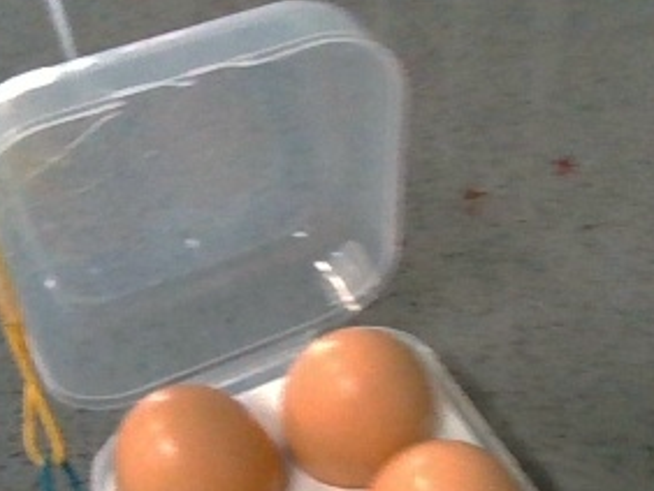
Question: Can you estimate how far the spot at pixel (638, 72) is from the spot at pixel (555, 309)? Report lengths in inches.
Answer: Straight line: 6.7 in.

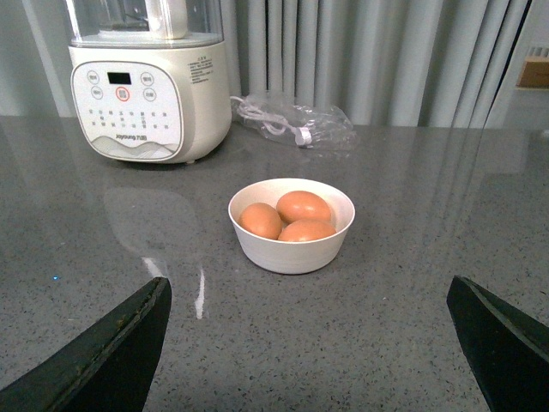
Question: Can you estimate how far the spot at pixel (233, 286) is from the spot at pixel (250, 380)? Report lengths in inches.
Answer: Straight line: 3.5 in.

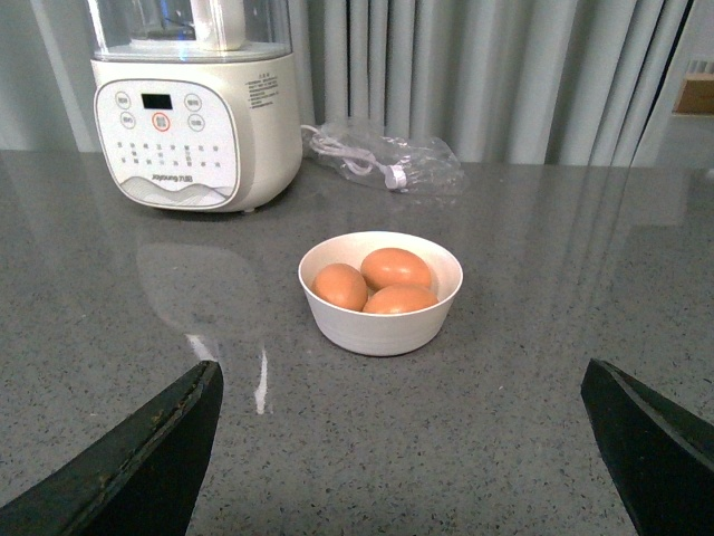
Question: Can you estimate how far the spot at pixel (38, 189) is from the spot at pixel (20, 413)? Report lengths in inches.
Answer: Straight line: 17.8 in.

